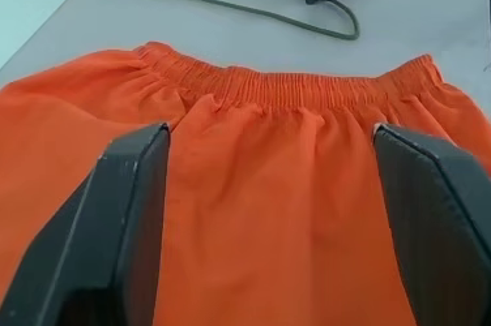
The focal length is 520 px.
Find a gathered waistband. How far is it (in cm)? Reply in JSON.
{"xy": [238, 86], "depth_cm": 40.8}
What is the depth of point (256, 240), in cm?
29.8
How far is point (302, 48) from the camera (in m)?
0.450
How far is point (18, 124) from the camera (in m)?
0.382
